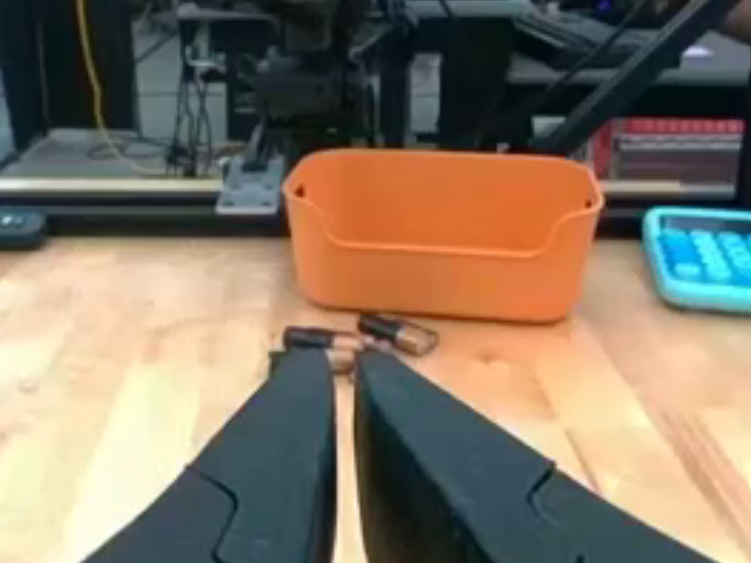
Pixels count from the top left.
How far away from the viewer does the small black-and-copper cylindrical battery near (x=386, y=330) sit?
57.8cm.
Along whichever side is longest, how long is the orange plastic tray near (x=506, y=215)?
18.7cm.
